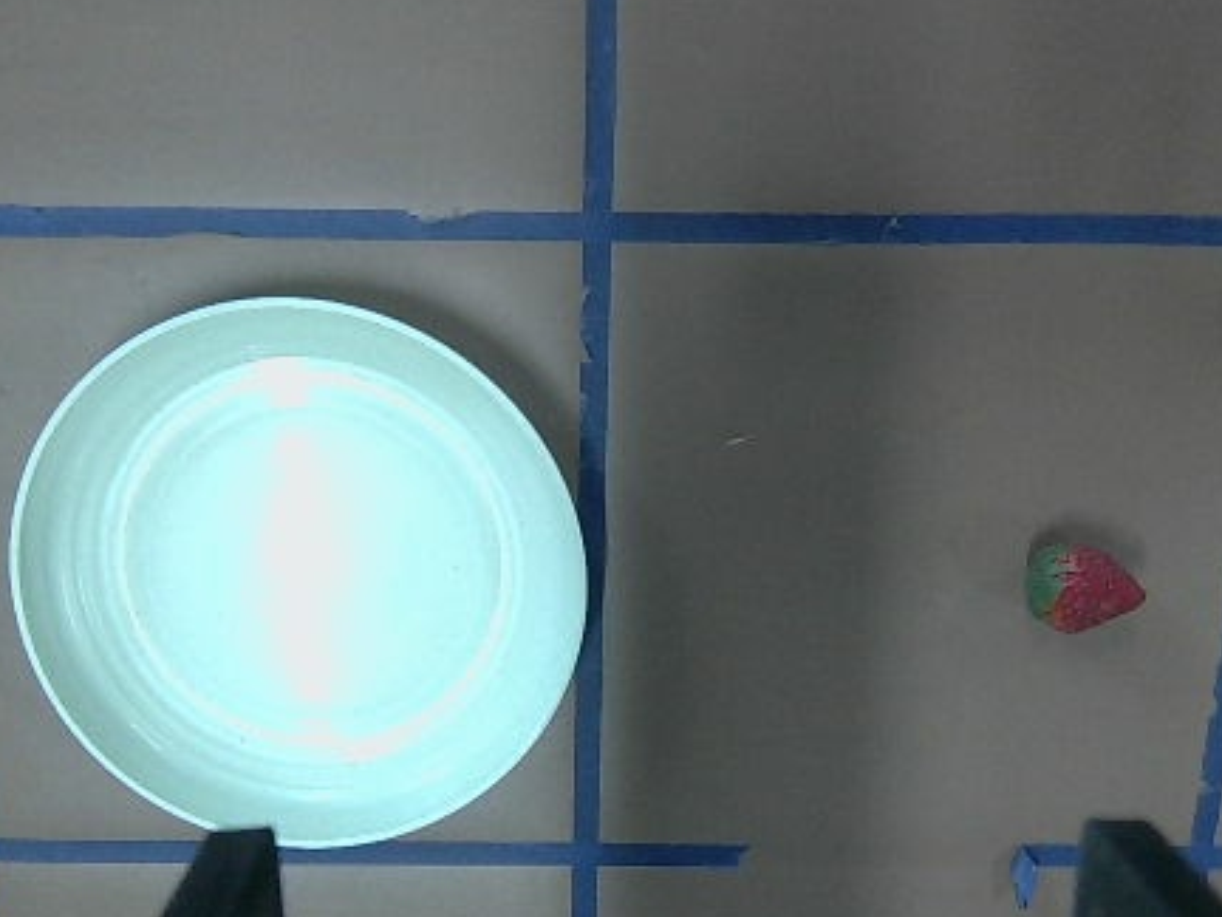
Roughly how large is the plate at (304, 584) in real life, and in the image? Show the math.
Physical size ≈ 19.6 cm
Opposite edges: (12, 571), (584, 571)
Size in the image = 584 − 12 = 572 px
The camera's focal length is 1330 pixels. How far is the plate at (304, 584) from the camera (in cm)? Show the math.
Distance from the camera = focal length × physical size ÷ size in the image = 1330 × 19.6 ÷ 572 = 45.6 cm
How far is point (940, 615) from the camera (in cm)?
48.3
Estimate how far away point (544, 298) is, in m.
0.451
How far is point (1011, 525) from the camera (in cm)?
47.4
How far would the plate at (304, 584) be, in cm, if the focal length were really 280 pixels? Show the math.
Distance from the camera = focal length × physical size ÷ size in the image = 280 × 19.6 ÷ 572 = 9.6 cm
